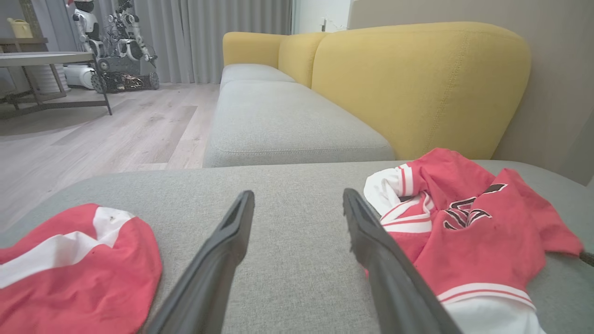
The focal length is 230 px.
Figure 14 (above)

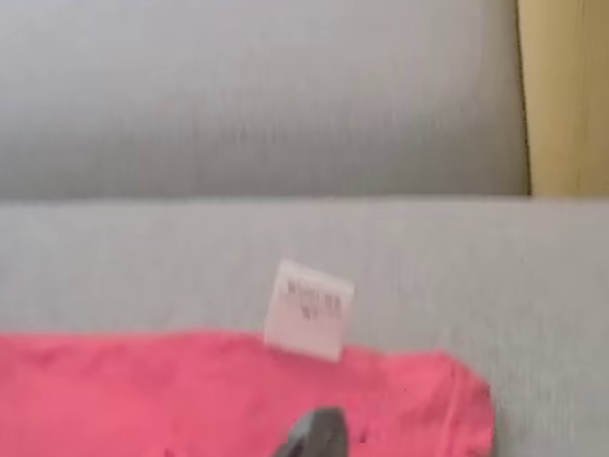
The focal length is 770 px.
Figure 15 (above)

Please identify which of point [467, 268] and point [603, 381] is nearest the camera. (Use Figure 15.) point [603, 381]
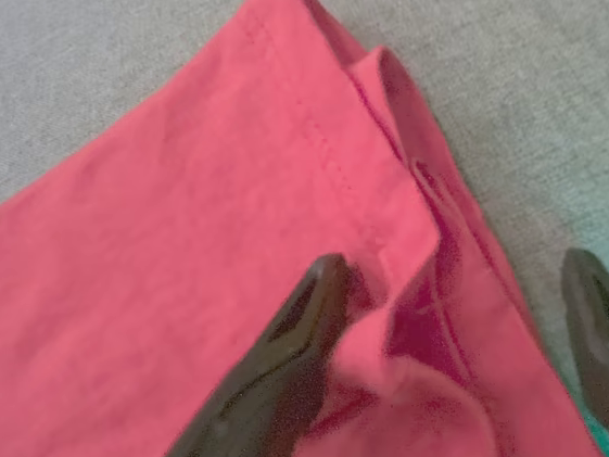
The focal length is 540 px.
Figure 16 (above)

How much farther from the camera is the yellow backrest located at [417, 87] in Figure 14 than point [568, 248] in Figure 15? 29.7 cm
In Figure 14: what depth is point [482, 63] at approximately 54.5 cm
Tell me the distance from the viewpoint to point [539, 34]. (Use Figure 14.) approximately 59.7 cm
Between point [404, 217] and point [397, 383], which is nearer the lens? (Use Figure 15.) point [397, 383]
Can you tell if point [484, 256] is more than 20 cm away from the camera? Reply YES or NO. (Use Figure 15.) YES
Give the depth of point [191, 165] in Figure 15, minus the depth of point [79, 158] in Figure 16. 44.9 cm
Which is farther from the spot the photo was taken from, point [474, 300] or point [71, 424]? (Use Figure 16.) point [71, 424]
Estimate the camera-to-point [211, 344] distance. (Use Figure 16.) approximately 11.1 cm
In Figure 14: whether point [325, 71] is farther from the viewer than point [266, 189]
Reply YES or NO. YES
